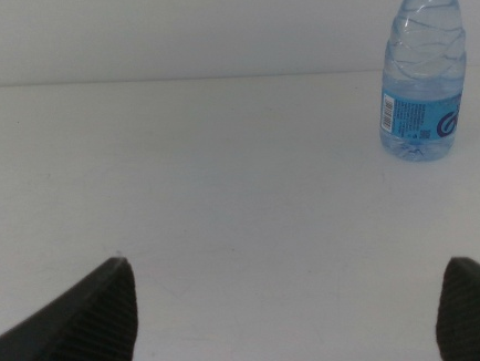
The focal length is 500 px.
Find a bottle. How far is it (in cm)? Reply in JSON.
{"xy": [424, 57], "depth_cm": 39.4}
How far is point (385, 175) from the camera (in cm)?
42.6
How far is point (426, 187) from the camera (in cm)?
40.7
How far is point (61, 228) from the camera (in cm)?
39.4
